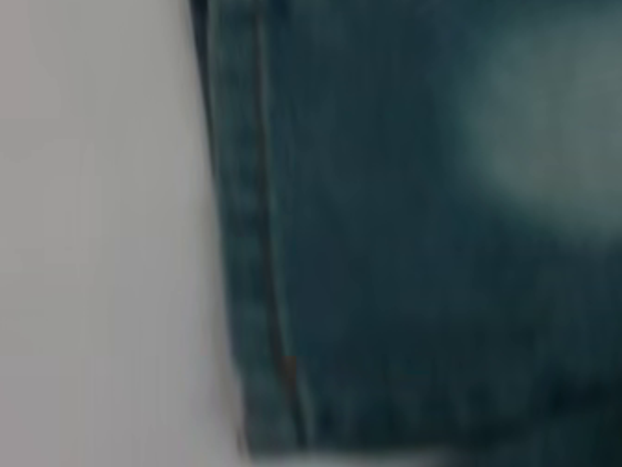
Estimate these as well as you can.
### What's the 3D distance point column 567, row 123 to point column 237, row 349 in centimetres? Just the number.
12.5

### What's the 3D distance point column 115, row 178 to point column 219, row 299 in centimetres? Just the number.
6.2

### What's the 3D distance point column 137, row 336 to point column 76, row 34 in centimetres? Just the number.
13.0

